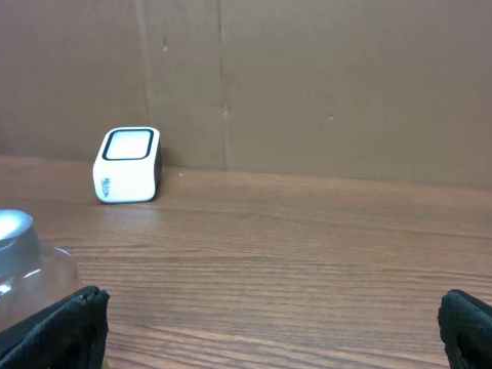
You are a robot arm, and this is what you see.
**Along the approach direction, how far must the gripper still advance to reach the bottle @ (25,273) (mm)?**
69 mm

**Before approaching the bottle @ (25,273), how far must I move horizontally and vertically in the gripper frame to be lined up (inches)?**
left 5.5 in, down 1.9 in

